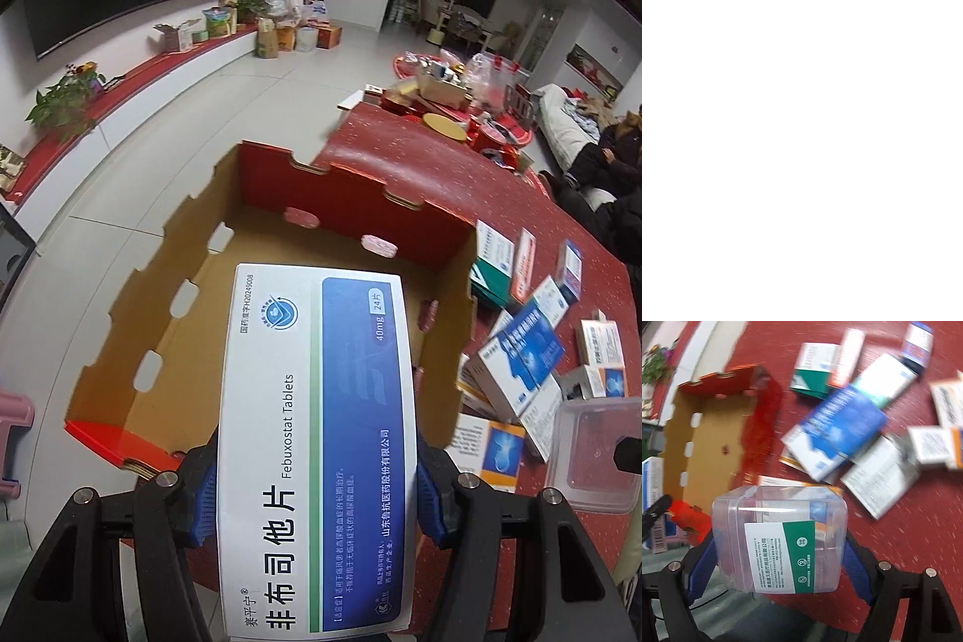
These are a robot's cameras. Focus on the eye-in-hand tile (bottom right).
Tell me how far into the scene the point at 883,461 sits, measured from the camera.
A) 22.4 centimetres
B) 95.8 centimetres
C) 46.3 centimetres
A
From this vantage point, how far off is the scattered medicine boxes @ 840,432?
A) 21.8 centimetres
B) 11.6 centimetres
A
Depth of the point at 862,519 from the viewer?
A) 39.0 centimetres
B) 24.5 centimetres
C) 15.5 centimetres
B
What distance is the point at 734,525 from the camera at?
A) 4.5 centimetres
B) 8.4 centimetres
B
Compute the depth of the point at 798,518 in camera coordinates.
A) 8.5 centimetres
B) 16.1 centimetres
A
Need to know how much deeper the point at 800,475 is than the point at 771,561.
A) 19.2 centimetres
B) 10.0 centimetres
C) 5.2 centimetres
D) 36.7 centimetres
A
